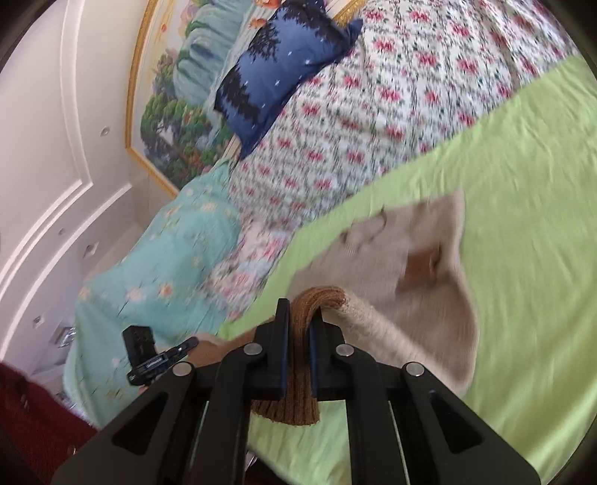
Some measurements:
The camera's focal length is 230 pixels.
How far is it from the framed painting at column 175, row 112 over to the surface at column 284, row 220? 0.935 meters.
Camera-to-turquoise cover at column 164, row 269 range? 0.733 meters.
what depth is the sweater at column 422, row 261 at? 0.316 meters.
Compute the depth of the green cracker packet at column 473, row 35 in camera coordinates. No green cracker packet in this image.
